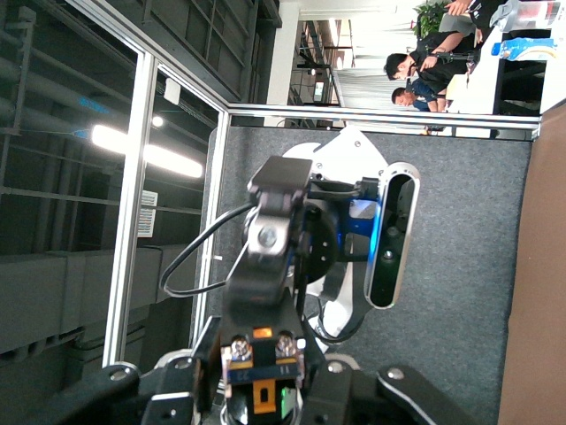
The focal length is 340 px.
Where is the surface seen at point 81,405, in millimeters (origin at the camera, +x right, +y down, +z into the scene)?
(-57, 54, 96)

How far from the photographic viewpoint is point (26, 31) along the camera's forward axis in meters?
2.270

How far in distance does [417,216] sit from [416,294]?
29.9 cm

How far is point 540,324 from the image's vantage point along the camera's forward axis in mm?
984

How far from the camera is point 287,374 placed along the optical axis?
12.7 cm

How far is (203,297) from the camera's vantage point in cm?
147.3

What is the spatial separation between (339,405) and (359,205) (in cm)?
19.7

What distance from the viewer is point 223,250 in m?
1.479

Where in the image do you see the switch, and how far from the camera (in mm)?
(263, 387), 129 mm

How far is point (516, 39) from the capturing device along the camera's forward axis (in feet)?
3.682

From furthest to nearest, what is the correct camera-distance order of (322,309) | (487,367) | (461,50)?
1. (461,50)
2. (487,367)
3. (322,309)

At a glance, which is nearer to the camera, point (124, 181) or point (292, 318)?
point (292, 318)

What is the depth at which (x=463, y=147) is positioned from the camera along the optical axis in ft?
4.237

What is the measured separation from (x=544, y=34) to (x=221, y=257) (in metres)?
1.445

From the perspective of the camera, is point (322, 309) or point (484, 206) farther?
point (484, 206)

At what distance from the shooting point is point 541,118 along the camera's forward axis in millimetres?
1150

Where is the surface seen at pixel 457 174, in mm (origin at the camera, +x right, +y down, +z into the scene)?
(655, -149, 1293)

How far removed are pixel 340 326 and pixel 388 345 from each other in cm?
108.0
